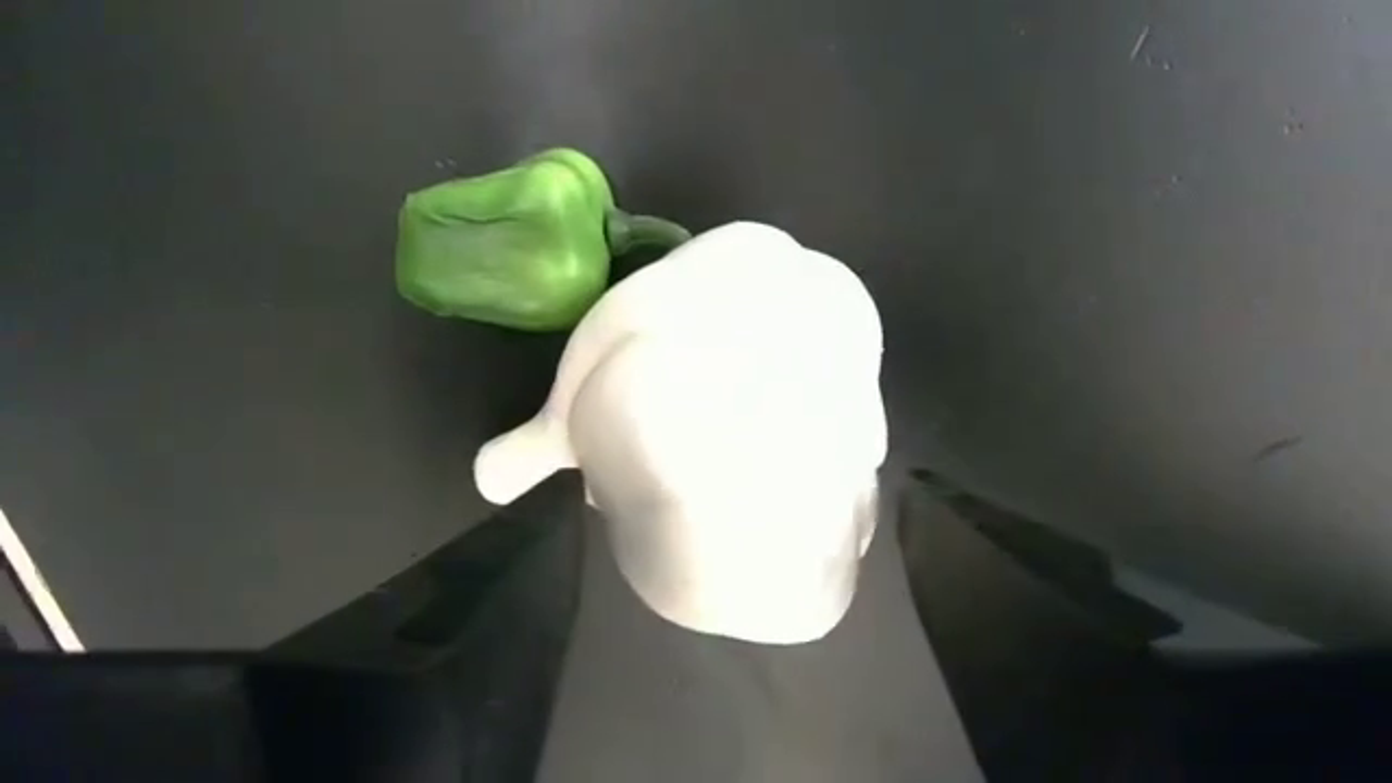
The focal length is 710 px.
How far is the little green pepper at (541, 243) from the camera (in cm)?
11.6
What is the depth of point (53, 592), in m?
0.153
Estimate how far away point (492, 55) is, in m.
0.126
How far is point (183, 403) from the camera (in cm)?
14.2
